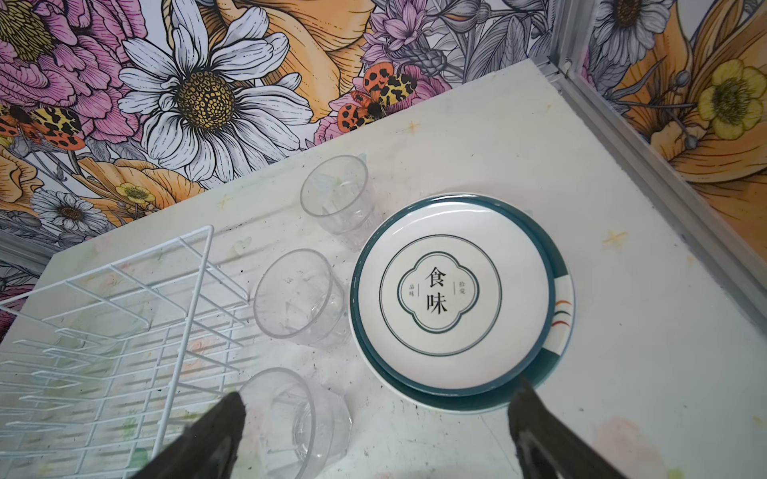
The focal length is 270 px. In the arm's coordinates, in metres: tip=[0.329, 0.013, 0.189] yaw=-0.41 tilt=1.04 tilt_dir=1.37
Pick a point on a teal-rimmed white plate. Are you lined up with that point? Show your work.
Teal-rimmed white plate: at (485, 252)
Spot straight below the gripper: (440, 418)
Offset right in the picture ≈ 0.066 m
Offset up in the picture ≈ 0.131 m
Picture right, in the arm's axes = (cos(yaw), sin(yaw)) = (cos(-0.41), sin(-0.41)) = (0.917, -0.399)
Picture up, in the arm's axes = (-sin(yaw), cos(yaw)) = (0.399, 0.917)
Move = offset right * picture right + offset up * picture up = 0.066 * (0.917, -0.399) + 0.131 * (0.399, 0.917) = (0.113, 0.094) m
Target = tip + move = (0.329, 0.013) + (0.113, 0.094) = (0.442, 0.107) m
Length of the move = sqrt(0.113^2 + 0.094^2) = 0.147 m
Lined up (within 0.02 m)? 0.147 >= 0.02, so no
